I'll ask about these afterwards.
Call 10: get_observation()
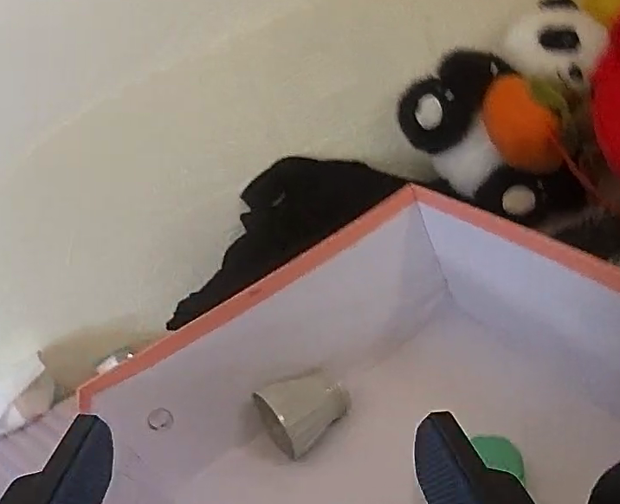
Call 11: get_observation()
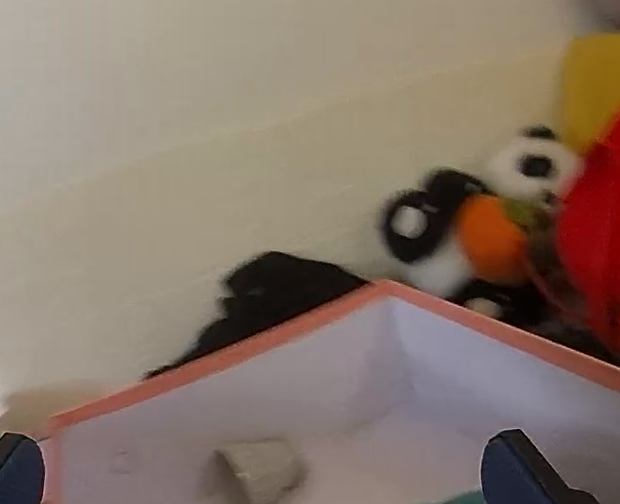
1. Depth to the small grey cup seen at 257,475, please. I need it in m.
0.378 m
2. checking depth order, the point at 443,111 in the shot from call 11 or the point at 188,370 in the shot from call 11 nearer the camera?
the point at 188,370 in the shot from call 11
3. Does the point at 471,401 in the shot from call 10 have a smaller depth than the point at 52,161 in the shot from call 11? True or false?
true
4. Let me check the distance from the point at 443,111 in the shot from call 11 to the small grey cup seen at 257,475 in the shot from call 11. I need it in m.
0.561 m
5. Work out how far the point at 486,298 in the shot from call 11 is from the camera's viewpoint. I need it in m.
0.585 m
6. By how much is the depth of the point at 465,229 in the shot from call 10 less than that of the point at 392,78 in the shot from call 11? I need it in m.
0.335 m
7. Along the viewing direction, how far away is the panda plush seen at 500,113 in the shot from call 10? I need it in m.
0.494 m
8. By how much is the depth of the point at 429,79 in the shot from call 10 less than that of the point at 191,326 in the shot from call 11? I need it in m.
0.157 m
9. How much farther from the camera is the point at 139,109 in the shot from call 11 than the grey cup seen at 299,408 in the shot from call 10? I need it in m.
0.267 m
